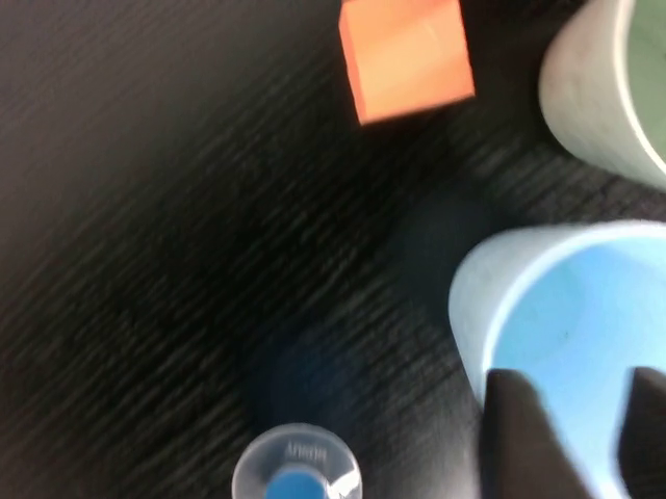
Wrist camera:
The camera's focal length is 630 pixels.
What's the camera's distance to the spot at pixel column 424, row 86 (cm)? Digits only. 23.4
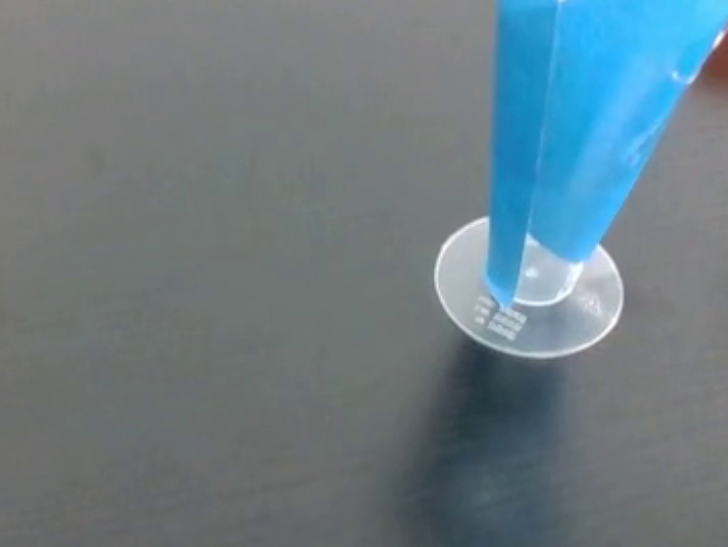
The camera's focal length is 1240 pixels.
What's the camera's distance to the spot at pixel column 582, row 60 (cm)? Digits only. 26.9
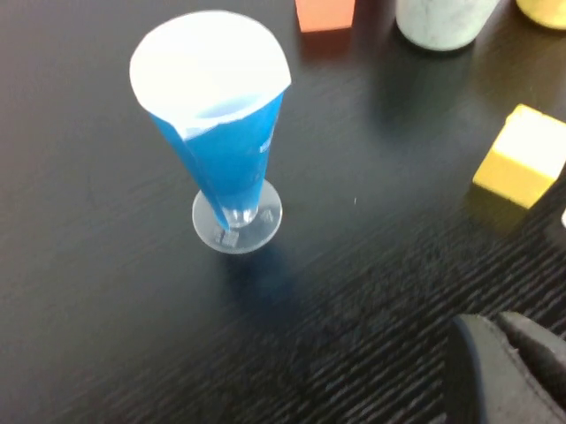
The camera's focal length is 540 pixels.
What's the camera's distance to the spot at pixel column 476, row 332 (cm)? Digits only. 10.0
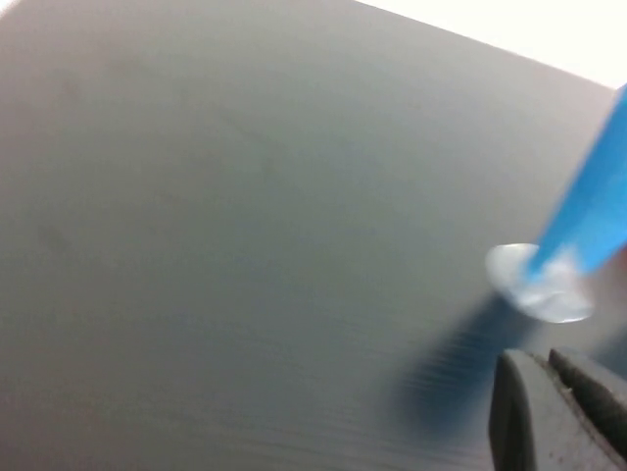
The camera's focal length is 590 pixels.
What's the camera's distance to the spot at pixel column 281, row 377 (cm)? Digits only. 20.7
